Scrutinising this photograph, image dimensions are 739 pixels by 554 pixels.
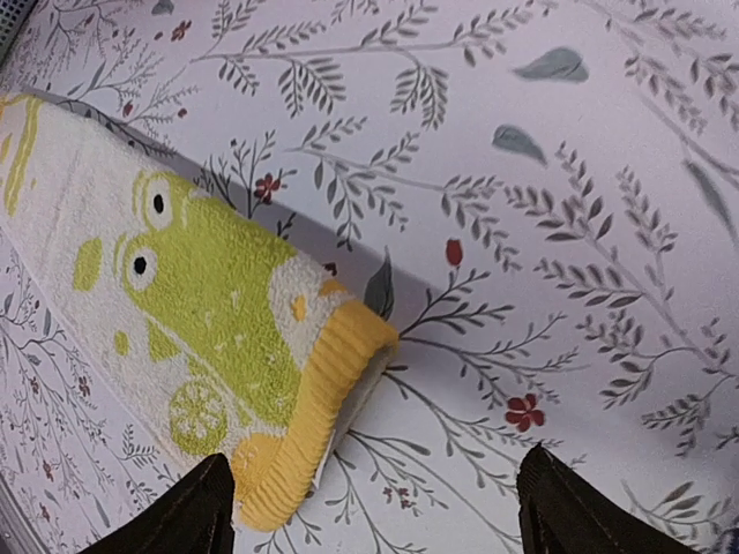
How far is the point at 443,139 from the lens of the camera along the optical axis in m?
0.143

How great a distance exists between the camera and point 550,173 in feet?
0.427

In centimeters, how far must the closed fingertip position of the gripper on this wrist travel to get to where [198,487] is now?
4.5

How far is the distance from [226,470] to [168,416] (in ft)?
0.347

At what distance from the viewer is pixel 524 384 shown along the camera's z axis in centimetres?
12.8

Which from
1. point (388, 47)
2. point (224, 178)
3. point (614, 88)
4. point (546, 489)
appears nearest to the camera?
point (546, 489)

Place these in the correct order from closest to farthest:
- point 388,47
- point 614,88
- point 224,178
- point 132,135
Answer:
point 614,88, point 388,47, point 224,178, point 132,135

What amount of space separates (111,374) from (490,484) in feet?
0.666

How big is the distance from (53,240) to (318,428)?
0.778 feet

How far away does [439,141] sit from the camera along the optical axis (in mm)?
143

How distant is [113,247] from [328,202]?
0.431 feet

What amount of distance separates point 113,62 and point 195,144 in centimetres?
14.0

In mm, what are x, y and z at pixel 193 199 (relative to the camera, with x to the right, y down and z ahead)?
(-78, -33, 159)

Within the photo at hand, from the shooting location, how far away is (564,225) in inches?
5.03

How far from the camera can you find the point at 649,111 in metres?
0.118

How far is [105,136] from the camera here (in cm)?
19.8

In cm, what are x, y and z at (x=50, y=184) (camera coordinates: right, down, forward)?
(-24.3, -6.8, 22.4)

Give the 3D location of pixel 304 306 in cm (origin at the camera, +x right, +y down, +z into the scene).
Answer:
(-2.3, 1.1, 13.3)

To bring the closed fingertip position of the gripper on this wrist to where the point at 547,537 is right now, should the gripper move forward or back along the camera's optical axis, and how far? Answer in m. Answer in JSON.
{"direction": "back", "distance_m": 0.019}

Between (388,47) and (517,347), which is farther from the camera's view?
(388,47)

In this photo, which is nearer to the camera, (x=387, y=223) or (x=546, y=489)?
(x=546, y=489)

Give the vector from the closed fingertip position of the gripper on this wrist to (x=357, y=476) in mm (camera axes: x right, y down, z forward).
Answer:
(-7, 29, 51)

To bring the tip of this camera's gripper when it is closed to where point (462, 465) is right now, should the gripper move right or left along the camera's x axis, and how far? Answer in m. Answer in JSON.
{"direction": "right", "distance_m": 0.033}

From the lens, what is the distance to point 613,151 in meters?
0.123

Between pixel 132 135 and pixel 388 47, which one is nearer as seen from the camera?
pixel 388 47

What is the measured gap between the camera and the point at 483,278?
13.5 centimetres

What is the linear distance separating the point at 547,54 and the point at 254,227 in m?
0.138
